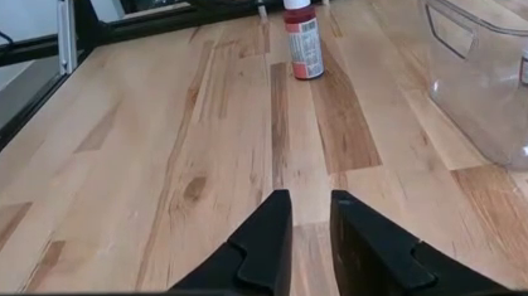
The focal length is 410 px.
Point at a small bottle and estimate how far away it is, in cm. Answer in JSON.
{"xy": [300, 13], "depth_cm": 42.7}
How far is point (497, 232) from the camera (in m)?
0.25
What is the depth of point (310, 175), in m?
0.33
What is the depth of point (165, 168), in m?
0.38
